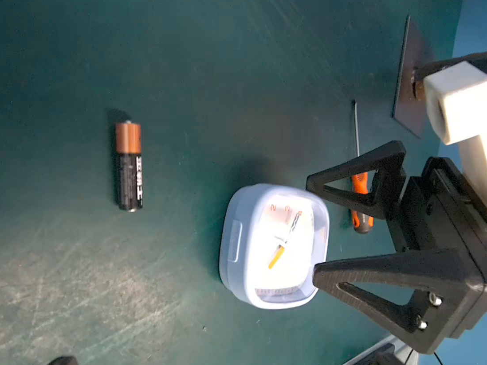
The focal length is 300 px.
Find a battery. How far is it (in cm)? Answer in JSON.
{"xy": [128, 130], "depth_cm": 17.4}
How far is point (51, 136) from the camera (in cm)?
15.7
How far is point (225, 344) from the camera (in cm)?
25.9
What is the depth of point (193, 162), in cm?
21.8
